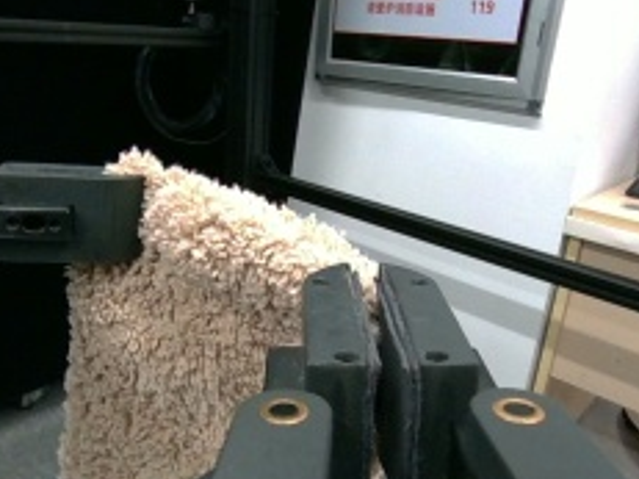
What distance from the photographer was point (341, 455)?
0.077 metres

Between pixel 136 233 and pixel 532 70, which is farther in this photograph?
pixel 532 70

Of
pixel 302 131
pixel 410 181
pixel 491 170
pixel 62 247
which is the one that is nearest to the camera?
pixel 62 247

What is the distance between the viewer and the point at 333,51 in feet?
5.230

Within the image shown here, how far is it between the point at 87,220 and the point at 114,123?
133.3 cm

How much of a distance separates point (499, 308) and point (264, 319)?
137.3 cm

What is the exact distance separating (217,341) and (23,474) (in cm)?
157.9

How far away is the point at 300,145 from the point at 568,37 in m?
0.762

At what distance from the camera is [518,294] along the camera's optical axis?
1.405 m

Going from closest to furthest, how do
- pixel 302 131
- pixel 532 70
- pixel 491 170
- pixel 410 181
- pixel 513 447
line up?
1. pixel 513 447
2. pixel 532 70
3. pixel 491 170
4. pixel 410 181
5. pixel 302 131

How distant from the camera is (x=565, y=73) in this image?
48.44 inches

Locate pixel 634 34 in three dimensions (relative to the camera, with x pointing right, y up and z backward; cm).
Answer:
(65.9, 42.6, -128.6)

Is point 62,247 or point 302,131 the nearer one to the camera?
point 62,247

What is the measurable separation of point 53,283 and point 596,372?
1.390 m

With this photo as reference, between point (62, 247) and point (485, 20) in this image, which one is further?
point (485, 20)

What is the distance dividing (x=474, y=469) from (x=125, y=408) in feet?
0.427

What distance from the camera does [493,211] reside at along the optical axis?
54.40 inches

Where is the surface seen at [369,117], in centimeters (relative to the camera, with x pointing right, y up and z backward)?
(12.7, 30.9, -155.9)

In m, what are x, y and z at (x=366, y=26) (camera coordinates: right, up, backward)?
(0.115, 0.521, -1.510)

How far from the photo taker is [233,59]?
1402mm

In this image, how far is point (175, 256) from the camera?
16.1 centimetres

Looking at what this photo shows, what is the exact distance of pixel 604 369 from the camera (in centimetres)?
134.3

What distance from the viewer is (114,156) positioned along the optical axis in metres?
1.423
